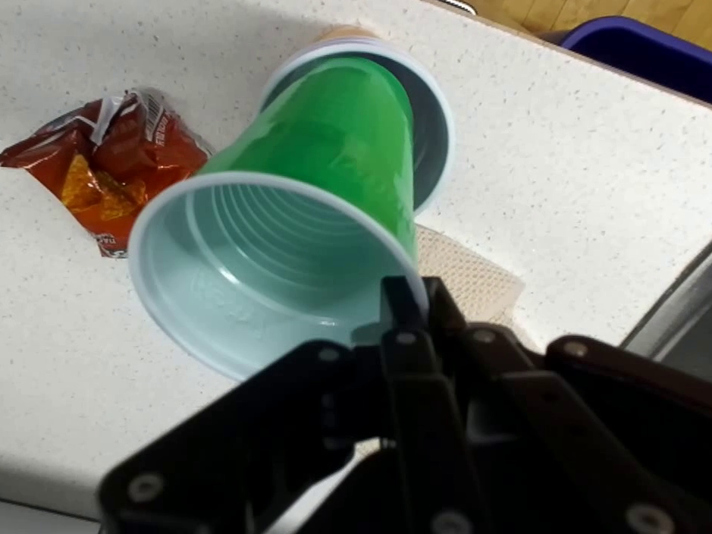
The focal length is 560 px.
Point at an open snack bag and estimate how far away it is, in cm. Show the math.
Location: (149, 142)
Edges: (62, 204), (154, 95)
Apparent size = sqrt((154 - 62)**2 + (204 - 95)**2) = 143 px
True size ~ 8.7 cm
Depth = focal length * true size / apparent size = 560 * 8.7 / 143 = 34.1 cm
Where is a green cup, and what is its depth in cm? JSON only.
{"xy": [346, 139], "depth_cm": 15.8}
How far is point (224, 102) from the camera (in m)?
0.376
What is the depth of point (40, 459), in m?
0.603
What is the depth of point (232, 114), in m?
0.379
